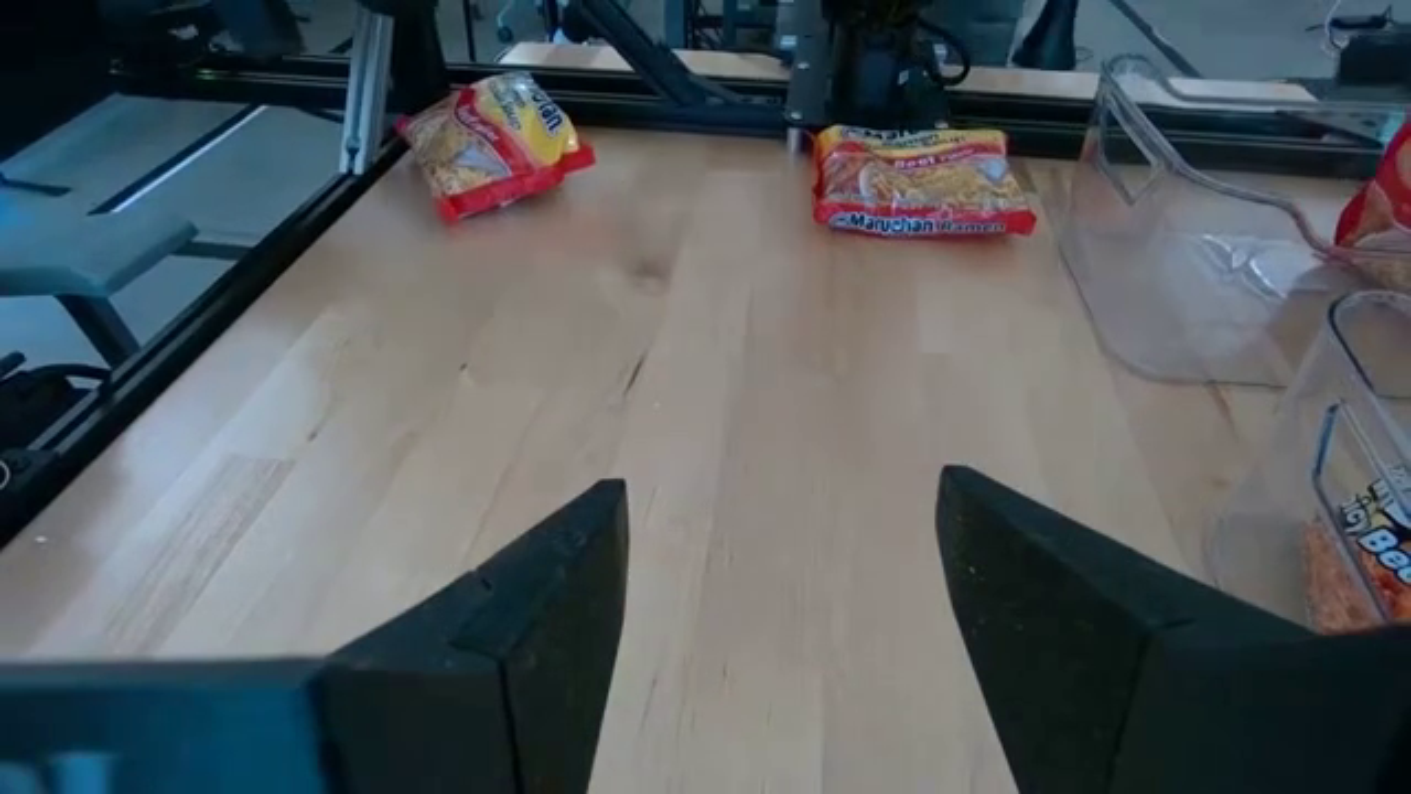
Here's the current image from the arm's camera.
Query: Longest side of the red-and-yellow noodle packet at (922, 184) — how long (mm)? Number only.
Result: 127
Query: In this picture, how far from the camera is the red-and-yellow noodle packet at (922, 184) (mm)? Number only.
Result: 448
